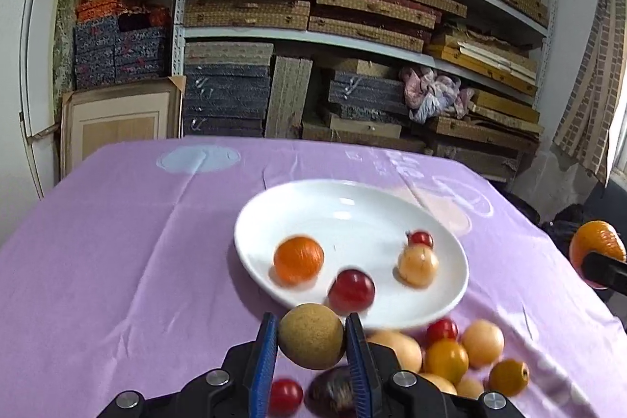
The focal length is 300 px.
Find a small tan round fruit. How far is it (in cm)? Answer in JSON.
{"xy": [311, 330], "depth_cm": 11.0}
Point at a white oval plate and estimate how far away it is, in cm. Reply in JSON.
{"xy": [360, 226], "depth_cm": 39.1}
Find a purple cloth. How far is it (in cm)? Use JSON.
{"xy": [120, 286], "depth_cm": 25.8}
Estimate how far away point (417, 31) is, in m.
1.10
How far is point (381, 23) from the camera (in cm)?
106.5
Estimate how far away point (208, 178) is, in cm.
46.7
